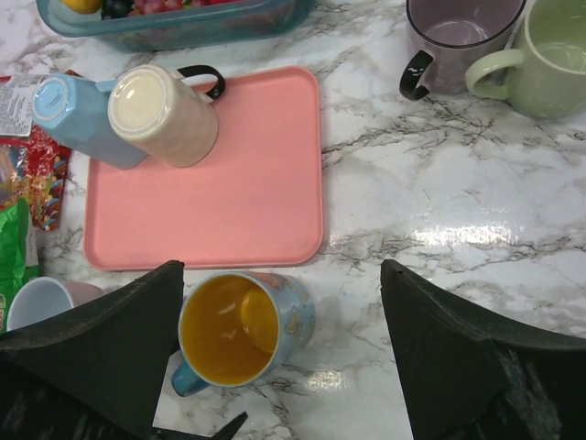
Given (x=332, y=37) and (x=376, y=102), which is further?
(x=332, y=37)

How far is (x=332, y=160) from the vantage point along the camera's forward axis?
15.15 inches

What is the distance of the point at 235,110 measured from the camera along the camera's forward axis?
0.425m

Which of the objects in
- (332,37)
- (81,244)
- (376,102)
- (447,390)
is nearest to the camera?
(447,390)

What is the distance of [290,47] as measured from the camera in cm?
42.0

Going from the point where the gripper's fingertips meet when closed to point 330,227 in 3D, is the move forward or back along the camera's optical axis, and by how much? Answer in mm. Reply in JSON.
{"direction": "forward", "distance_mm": 225}

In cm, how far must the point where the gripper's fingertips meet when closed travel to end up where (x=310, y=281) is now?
22.8

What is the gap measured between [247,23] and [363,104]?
0.159m

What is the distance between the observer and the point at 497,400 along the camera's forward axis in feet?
0.208

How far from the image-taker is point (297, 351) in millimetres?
331

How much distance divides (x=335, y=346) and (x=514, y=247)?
191 millimetres

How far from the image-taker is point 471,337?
0.072 metres

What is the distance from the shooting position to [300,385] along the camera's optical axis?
1.178 ft

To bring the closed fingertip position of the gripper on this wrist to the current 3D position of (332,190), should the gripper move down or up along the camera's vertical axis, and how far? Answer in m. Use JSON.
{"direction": "up", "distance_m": 0.053}

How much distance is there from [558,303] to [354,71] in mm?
300

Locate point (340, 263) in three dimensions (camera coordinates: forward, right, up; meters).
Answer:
(0.366, 0.045, -0.042)

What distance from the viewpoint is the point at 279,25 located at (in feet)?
1.339

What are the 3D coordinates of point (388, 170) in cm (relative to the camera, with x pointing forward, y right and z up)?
(36.6, 9.5, 5.2)

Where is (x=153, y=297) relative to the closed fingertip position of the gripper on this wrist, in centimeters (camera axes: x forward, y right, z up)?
(-3.1, -4.1, -0.5)

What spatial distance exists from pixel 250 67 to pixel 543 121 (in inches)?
12.47

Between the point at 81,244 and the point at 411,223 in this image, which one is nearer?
the point at 411,223

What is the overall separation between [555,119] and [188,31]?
1.308 ft

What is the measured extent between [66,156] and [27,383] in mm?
513

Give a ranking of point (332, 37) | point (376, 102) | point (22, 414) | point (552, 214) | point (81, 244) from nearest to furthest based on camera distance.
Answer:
point (22, 414)
point (552, 214)
point (376, 102)
point (332, 37)
point (81, 244)

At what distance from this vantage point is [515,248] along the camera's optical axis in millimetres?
323

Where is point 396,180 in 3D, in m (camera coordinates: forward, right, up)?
(0.363, 0.102, 0.042)
